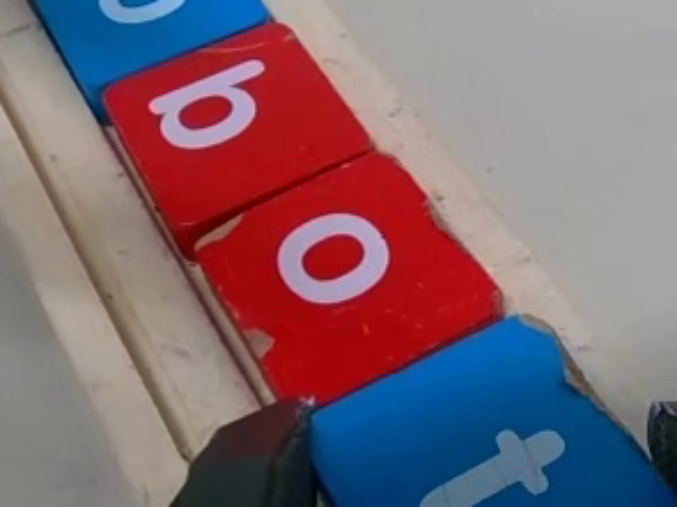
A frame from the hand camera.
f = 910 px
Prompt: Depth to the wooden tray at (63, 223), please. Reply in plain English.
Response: From the lens, the wooden tray at (63, 223) is about 5.4 inches away.

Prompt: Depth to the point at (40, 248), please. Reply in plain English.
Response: From the lens, the point at (40, 248) is about 5.3 inches away.

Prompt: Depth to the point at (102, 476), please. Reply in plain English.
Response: From the lens, the point at (102, 476) is about 4.6 inches away.

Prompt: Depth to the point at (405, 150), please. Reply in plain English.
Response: From the lens, the point at (405, 150) is about 5.4 inches away.

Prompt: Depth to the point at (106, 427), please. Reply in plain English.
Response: From the lens, the point at (106, 427) is about 4.6 inches away.

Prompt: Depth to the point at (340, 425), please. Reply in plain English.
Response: From the lens, the point at (340, 425) is about 3.7 inches away.

